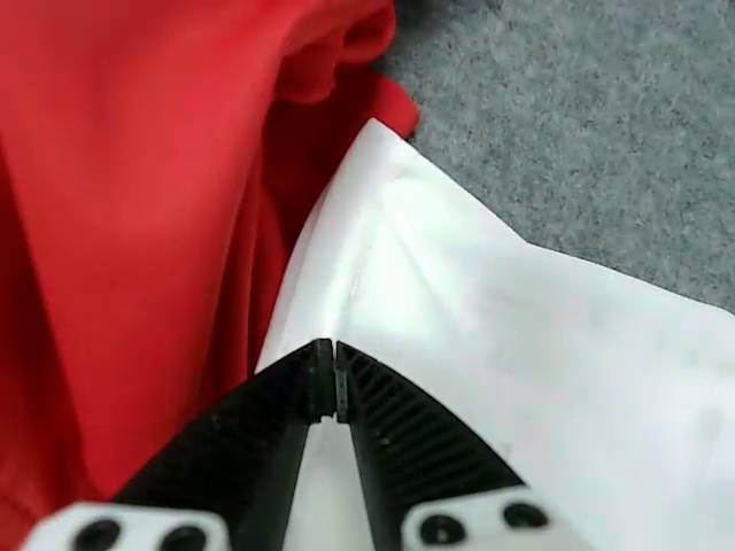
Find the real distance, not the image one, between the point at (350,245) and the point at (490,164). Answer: 65 mm
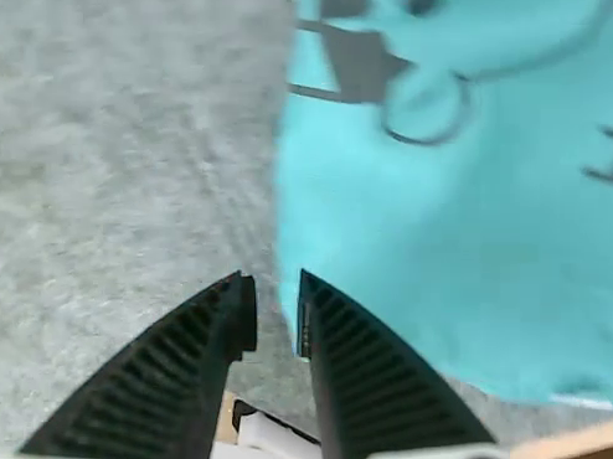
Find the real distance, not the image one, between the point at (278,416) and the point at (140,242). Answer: 97 mm
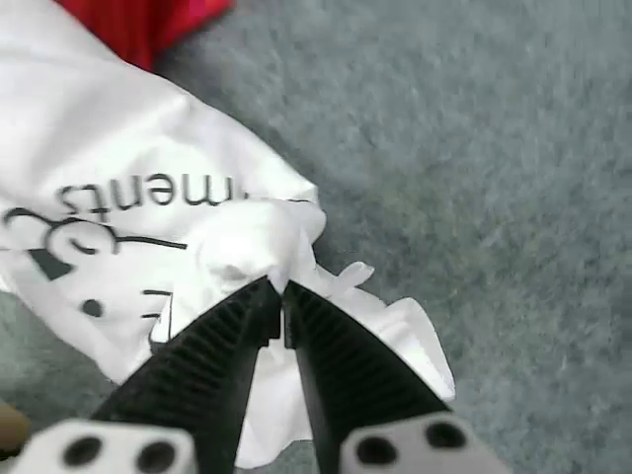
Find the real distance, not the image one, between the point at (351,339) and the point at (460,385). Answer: 160 mm
